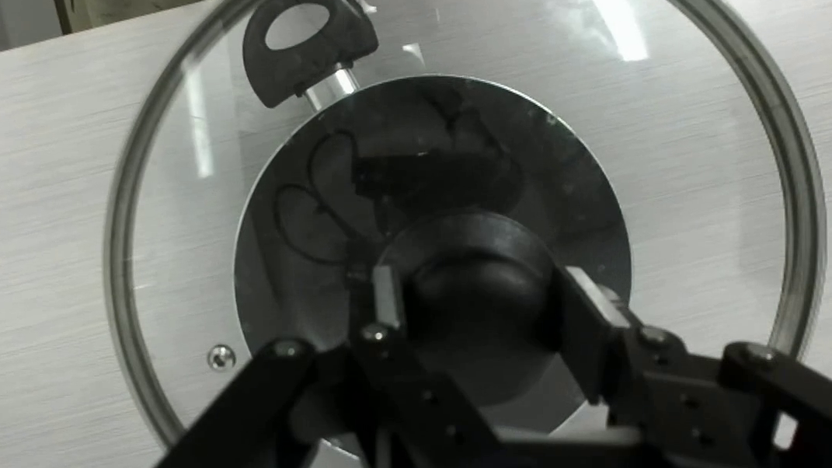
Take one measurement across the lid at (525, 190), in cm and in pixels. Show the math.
Actual span ≈ 24.3 cm
Opposite edges: (111, 205), (819, 180)
Span in the image = √((819 − 111)² + (205 − 180)²) = 708 px
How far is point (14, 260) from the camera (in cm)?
45.7
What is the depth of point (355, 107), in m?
0.202
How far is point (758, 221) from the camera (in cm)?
44.9
